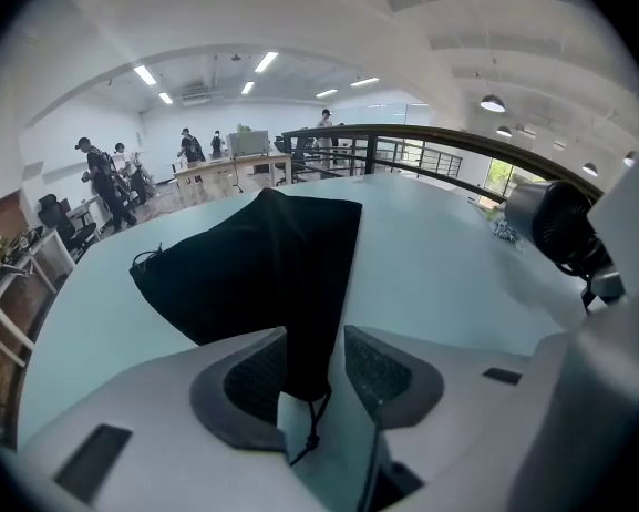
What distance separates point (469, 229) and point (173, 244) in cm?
59.8

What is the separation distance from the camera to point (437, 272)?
19.8 centimetres

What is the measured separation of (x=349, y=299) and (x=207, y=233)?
0.220 metres

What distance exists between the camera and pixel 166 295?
0.140 m

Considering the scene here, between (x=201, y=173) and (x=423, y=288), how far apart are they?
184.2 centimetres

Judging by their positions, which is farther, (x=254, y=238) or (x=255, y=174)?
(x=255, y=174)

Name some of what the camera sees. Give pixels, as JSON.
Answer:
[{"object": "thin knotted drawstring", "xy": [311, 426]}]

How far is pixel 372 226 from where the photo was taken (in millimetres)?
291

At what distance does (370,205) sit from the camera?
372 mm

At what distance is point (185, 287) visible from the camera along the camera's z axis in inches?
5.98

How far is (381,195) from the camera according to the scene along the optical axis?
1.432ft

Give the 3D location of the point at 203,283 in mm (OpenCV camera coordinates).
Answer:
(-128, 31, 161)

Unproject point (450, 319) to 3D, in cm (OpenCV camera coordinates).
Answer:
(13.4, 6.6, 14.2)

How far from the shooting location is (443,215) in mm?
353

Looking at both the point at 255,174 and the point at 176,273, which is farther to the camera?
the point at 255,174

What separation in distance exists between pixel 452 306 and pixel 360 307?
107mm

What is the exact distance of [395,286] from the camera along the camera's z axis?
0.180m
